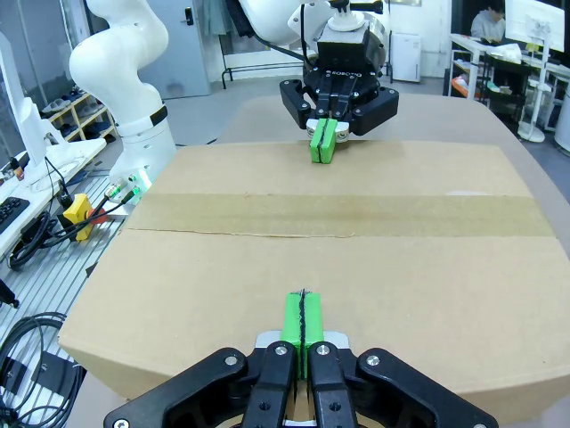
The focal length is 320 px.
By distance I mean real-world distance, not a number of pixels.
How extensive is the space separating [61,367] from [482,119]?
0.905 meters

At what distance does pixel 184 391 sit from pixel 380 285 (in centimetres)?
12.4

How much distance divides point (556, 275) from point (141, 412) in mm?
232

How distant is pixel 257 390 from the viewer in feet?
0.286

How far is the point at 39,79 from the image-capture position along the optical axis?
2.127 meters

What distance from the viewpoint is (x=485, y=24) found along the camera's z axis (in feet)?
8.245

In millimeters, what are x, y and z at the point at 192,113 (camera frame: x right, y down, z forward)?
(-964, -1105, 3136)

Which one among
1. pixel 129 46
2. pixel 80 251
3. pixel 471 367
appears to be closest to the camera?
pixel 471 367

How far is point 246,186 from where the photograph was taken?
10.49 inches

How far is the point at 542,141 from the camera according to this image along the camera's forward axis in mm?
2204

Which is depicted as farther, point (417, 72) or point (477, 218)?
point (417, 72)

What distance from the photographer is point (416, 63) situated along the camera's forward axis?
125.25 inches

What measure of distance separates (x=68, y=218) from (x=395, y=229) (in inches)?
26.25

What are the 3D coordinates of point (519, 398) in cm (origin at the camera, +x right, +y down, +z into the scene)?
(13.1, 9.9, 12.8)

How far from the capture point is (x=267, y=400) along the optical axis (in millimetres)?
83

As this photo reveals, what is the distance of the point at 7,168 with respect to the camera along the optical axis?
842 mm

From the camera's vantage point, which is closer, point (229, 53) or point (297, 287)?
point (297, 287)

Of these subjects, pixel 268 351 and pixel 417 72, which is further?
pixel 417 72

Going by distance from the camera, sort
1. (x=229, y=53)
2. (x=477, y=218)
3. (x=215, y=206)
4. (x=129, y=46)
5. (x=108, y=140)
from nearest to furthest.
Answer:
(x=477, y=218)
(x=215, y=206)
(x=129, y=46)
(x=108, y=140)
(x=229, y=53)

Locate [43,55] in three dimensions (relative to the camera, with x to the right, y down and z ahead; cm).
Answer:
(-222.6, -151.2, 207.8)

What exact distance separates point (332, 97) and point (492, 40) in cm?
345.8

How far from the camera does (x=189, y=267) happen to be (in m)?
0.203

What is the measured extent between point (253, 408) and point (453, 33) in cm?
398.6
